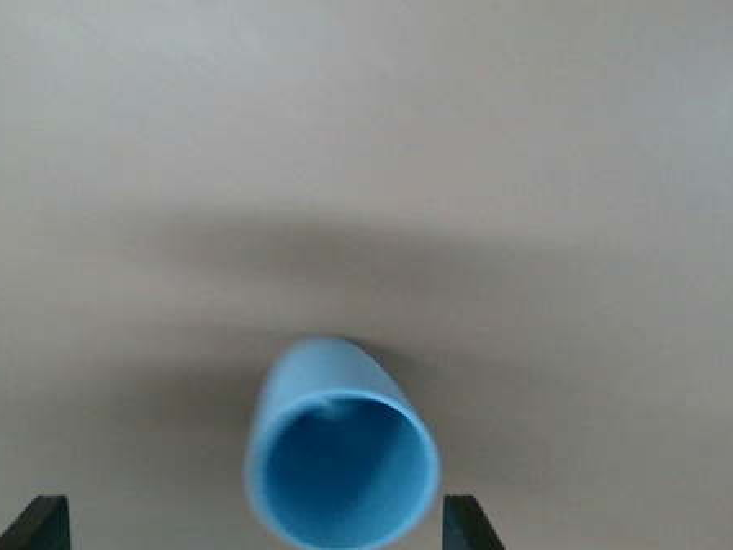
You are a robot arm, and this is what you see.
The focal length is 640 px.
The distance separating the blue cup at (355,500) from the fingertips is 6 inches.
